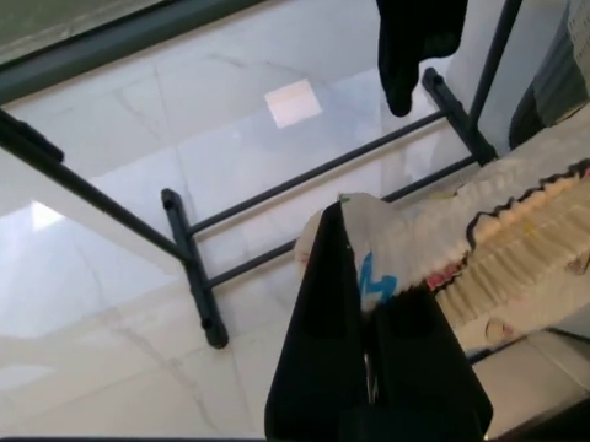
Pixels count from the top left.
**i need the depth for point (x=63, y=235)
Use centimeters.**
104.9cm

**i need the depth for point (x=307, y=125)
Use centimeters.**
105.5cm

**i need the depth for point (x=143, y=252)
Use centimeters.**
100.0cm

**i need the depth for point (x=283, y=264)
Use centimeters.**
93.5cm

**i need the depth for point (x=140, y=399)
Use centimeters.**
87.6cm

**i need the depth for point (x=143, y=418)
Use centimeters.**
86.1cm

